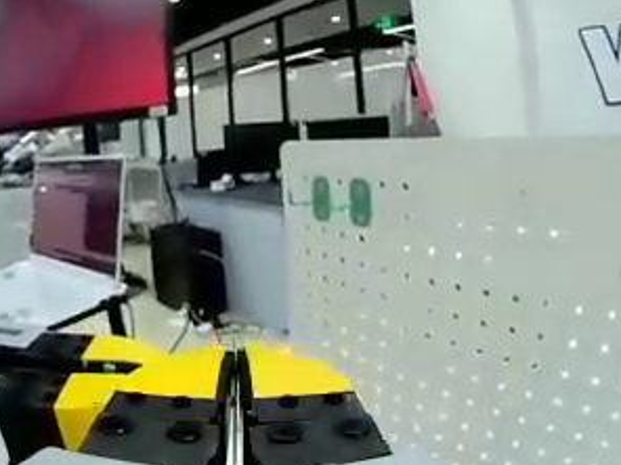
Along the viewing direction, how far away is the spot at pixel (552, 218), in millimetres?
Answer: Approximately 269 mm.
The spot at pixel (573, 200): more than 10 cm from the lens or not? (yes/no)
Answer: Yes
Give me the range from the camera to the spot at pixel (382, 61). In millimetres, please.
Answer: Around 3768 mm.
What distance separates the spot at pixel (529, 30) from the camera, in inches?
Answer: 89.7 in from the camera.
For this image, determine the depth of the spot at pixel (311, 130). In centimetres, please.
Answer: Somewhere near 417.8 cm.
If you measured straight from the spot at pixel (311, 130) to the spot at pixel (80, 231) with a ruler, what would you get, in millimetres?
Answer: My estimate is 3568 mm.
